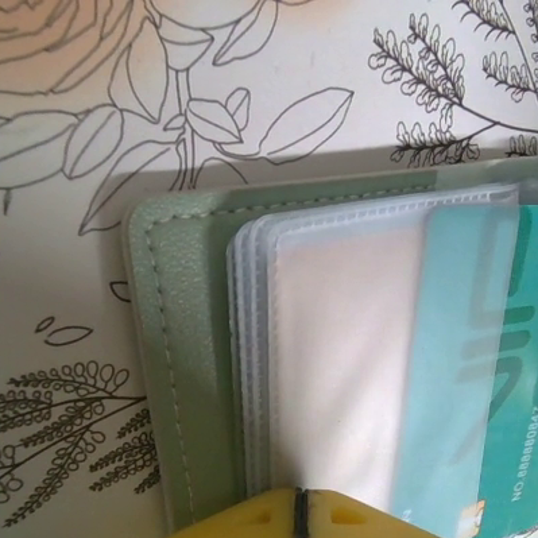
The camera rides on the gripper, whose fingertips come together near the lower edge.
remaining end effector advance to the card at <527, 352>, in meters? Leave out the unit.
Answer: 0.033
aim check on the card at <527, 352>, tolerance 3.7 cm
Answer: no
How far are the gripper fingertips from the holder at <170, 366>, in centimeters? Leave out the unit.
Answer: 3.7
